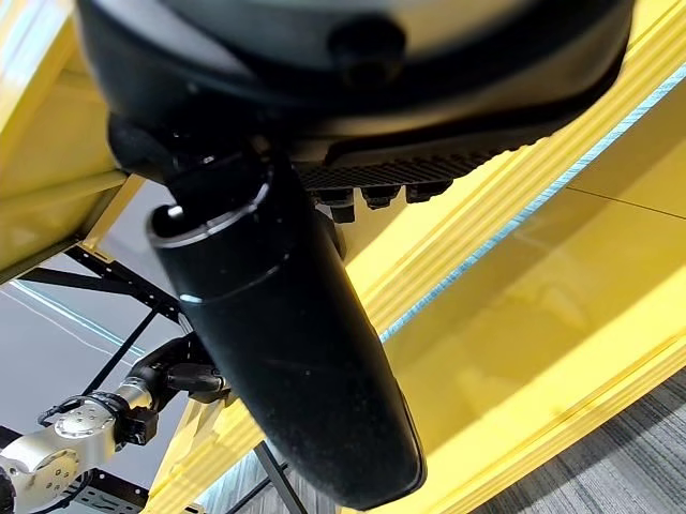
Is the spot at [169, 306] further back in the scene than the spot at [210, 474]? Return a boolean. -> true
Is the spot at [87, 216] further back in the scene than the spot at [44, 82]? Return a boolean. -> true
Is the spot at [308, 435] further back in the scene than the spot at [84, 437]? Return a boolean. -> false
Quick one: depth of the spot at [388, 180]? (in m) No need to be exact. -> 0.08
